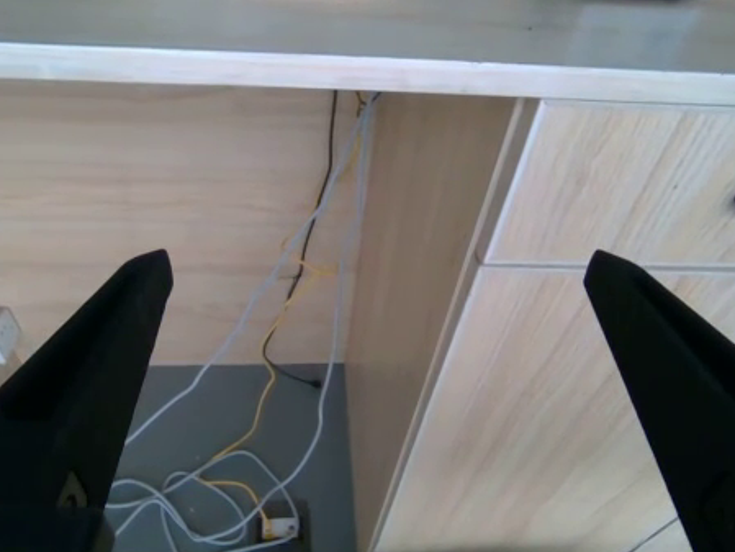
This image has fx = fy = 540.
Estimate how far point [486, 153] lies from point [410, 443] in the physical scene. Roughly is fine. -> Measured in 3D, the distance from point [410, 443] to point [486, 153] is 34 cm.
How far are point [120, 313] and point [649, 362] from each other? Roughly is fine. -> Between point [120, 313] and point [649, 362], the distance is 10 cm.
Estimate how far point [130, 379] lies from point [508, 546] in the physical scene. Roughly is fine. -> The distance separating point [508, 546] and point [130, 379] is roughly 86 cm.
